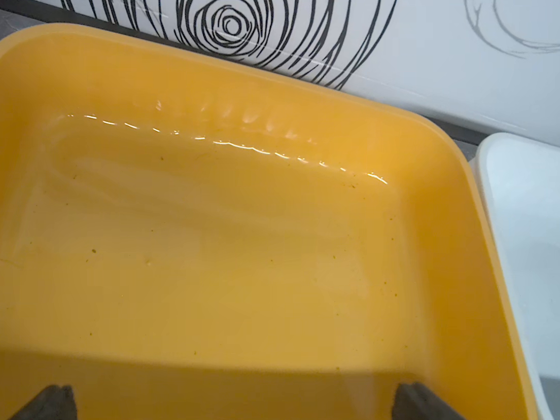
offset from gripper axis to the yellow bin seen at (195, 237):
left 27 millimetres, down 53 millimetres
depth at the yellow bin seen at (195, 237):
263 millimetres
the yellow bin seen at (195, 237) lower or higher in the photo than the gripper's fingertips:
higher
